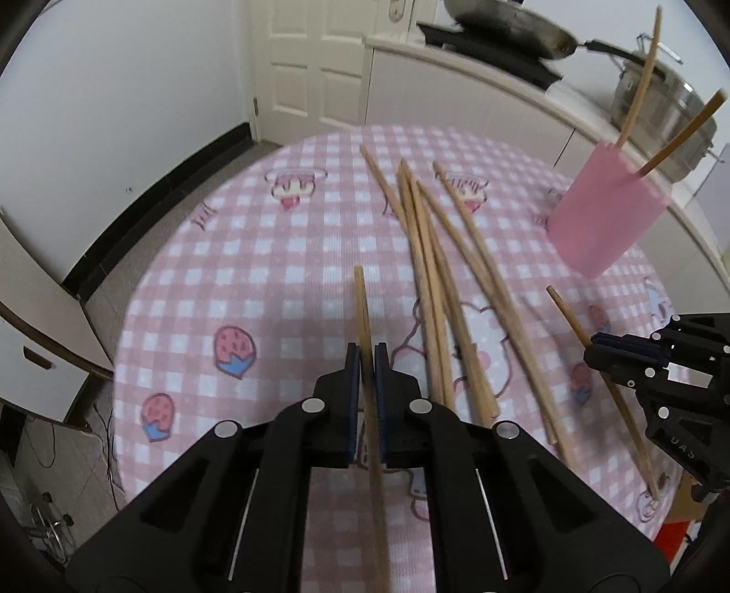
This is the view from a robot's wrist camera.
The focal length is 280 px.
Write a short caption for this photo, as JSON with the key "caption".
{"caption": "Black robot grippers among thin wooden sticks on a checked tablecloth, with a pink cup nearby"}

Is the white door at (310, 68) farther from the camera than the pink checked tablecloth at (256, 255), or is it the other way around?
white door

What distance separates the white counter at (479, 86) from the camera (mm)?
356

What's the camera depth reading for the spot at pixel (497, 264) (mm)?
193

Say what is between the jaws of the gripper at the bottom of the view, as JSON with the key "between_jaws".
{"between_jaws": "thin wooden stick"}

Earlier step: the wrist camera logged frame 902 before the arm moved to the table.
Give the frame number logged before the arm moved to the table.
Frame 902

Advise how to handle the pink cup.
Keep it upright, avoid tipping

which one is more distant the spot at pixel (153, 256) or the spot at pixel (497, 262)
spot at pixel (153, 256)

